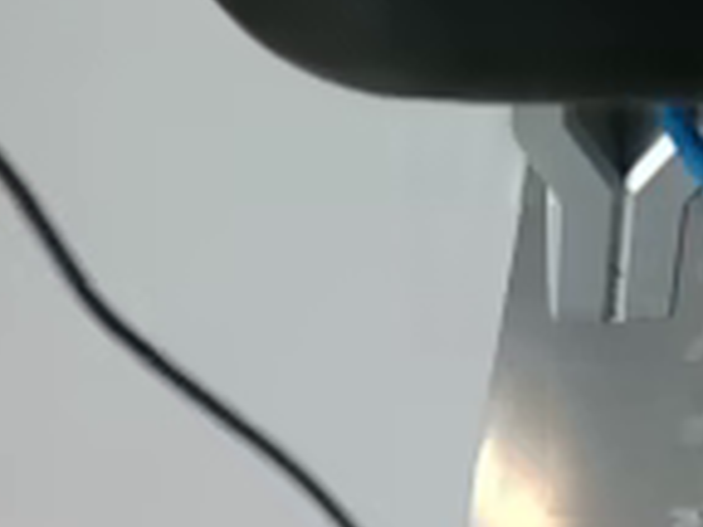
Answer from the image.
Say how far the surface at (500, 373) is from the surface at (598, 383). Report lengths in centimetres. roughly 2.3 cm
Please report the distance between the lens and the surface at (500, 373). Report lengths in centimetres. roughly 33.9 cm
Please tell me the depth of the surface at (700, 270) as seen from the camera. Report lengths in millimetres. roughly 329 mm
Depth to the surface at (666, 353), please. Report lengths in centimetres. roughly 32.6 cm
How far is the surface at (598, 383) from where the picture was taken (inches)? roughly 13.0 in
